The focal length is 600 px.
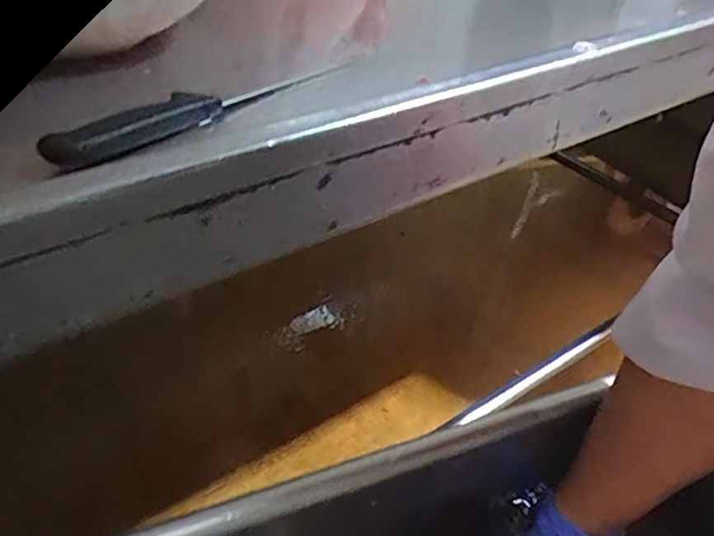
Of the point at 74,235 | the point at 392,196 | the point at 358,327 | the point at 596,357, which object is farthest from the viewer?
the point at 358,327

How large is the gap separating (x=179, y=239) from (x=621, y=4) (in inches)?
93.90

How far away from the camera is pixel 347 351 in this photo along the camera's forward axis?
61.59 inches

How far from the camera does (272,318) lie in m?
1.586

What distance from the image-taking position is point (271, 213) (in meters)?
0.448

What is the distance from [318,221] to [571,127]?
1.026 ft

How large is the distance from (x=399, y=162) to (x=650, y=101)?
1.211ft

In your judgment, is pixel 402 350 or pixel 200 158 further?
pixel 402 350

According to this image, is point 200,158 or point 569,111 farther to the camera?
point 569,111

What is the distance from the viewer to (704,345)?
12.77 inches

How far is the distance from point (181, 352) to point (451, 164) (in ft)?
3.305

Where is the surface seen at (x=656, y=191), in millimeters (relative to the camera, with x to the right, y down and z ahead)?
(864, -220, 1732)

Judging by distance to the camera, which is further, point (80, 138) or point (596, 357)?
point (596, 357)

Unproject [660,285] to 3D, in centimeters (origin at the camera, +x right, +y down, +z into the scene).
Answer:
(17.6, 1.0, 34.7)

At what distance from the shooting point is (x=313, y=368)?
150.0 centimetres

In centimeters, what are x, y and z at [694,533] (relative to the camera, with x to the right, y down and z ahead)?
(30.6, 24.1, 54.4)

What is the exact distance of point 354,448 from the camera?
1.211m

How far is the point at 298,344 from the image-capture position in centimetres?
145.4

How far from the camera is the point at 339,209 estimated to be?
1.601 feet

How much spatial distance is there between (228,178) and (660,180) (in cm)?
167.0

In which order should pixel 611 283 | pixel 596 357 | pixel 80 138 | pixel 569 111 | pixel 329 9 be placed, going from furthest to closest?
pixel 611 283 → pixel 596 357 → pixel 329 9 → pixel 569 111 → pixel 80 138

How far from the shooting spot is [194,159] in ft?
1.282

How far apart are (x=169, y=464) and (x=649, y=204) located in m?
1.497
